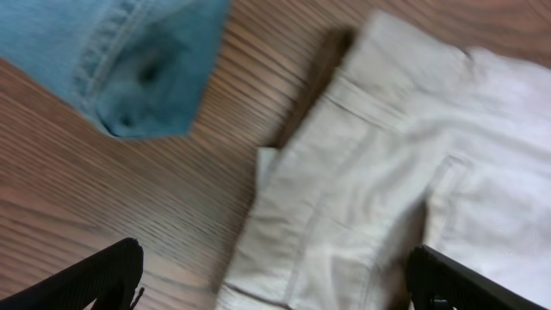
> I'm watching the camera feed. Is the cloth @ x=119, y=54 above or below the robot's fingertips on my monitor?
above
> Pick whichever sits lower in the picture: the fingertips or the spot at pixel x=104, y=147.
the fingertips
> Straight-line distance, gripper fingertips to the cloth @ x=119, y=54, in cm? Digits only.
11.0
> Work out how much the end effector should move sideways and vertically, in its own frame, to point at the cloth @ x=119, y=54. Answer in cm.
left by 7.0 / up by 5.8
